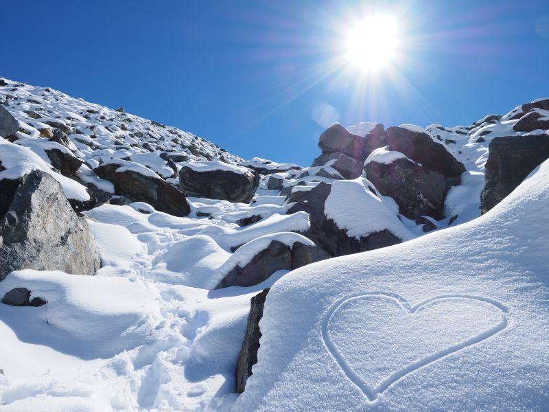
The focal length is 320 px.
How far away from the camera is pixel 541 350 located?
2.02 metres

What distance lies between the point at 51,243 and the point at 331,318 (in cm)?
554

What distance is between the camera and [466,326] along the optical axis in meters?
2.39

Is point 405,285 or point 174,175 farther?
point 174,175

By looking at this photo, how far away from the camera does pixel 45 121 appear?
31.1m

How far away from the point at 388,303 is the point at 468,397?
3.39ft

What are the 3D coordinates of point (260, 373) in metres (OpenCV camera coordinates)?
(-0.12, 1.43, 2.73)

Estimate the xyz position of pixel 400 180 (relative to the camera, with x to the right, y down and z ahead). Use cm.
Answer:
(503, -100, 1271)

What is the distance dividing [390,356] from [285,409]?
0.84 meters

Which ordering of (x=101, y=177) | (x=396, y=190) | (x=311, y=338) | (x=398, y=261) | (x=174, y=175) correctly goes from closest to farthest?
1. (x=311, y=338)
2. (x=398, y=261)
3. (x=396, y=190)
4. (x=101, y=177)
5. (x=174, y=175)

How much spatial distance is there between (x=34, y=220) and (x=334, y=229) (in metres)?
7.43

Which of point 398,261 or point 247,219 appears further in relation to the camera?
point 247,219

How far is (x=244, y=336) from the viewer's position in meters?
3.97

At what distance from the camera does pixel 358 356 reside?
95.0 inches

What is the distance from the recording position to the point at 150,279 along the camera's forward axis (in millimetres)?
7047

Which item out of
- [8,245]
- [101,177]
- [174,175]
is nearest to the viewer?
[8,245]

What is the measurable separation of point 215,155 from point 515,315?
162 ft

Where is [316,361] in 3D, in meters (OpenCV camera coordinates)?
(0.33, 1.23, 2.52)

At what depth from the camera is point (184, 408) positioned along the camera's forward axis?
3105 millimetres

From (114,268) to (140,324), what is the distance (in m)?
3.11

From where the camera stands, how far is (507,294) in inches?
101

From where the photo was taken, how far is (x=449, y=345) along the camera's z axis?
2250 millimetres

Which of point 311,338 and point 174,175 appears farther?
point 174,175
